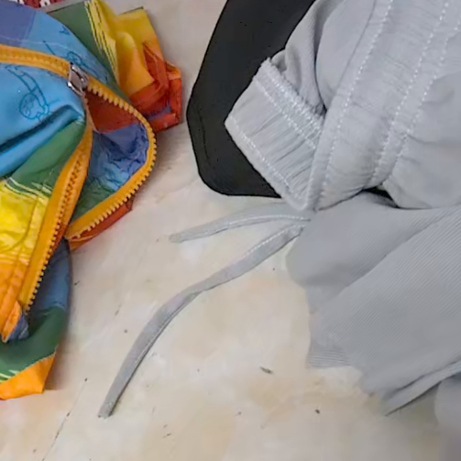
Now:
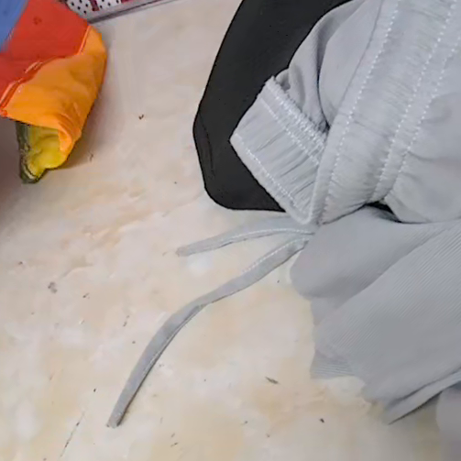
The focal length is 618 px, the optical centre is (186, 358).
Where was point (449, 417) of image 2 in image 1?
[448, 409]
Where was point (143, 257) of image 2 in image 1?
[135, 244]
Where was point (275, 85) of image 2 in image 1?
[271, 67]
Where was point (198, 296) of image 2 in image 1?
[191, 284]
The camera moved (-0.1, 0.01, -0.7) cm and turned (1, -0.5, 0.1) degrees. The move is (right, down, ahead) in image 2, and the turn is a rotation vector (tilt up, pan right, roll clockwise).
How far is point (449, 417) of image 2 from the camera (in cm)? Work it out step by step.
Same point in image 1: (448, 409)
Lens distortion: small
Corrected for the turn = (448, 409) rotated by (-1, 0.5, -0.1) degrees = (455, 420)
Parallax in x = 455 − 449 = 6 px, too small to triangulate
Depth ≈ 22.2 cm
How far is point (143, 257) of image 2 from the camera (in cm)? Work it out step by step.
Same point in image 1: (135, 244)
Lens distortion: small, but non-square pixels can throw off triangulation
Depth ≈ 39.4 cm
